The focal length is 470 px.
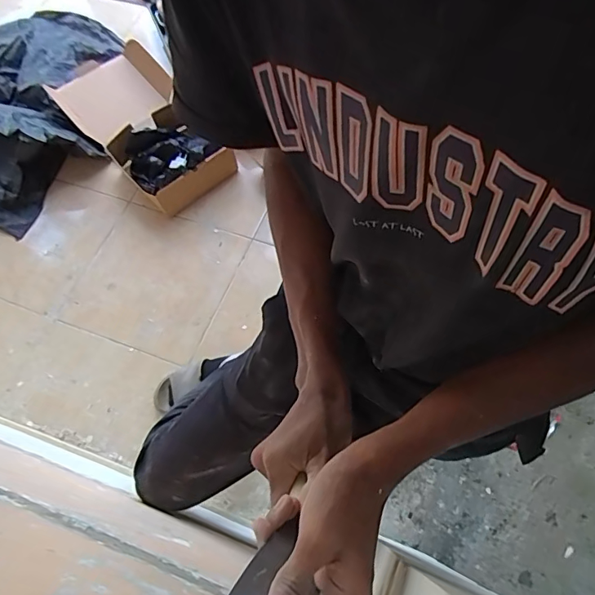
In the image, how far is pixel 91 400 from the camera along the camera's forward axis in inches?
46.91

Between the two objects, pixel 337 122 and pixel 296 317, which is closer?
pixel 337 122

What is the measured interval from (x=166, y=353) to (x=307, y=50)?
1075 mm

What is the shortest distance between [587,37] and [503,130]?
0.042 meters

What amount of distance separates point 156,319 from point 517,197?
1171 millimetres

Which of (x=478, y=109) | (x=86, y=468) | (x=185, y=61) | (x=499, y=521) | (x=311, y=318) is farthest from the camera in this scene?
(x=499, y=521)

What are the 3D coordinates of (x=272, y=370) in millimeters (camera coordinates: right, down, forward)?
(-29, 87, 553)

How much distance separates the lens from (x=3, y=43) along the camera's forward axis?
1.672 metres

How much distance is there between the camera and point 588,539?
117.0cm

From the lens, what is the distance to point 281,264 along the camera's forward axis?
0.456m

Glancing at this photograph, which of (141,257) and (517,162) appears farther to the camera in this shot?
(141,257)

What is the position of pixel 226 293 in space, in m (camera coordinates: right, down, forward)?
(-0.189, -0.009, 1.288)

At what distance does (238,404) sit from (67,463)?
2.328 ft

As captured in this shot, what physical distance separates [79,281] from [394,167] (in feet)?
4.251

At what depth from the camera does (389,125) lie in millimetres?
223

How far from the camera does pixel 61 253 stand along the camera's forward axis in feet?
4.620

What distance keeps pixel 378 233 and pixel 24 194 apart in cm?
147.0

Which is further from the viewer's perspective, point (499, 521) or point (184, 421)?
point (499, 521)

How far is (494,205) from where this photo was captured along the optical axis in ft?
0.720

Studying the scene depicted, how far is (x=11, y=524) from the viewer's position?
34.7 cm

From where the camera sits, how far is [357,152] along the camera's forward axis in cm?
25.6

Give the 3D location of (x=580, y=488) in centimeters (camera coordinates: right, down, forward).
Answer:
(77.7, 52.4, 123.2)

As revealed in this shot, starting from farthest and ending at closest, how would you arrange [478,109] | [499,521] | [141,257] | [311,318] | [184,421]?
[141,257]
[499,521]
[184,421]
[311,318]
[478,109]
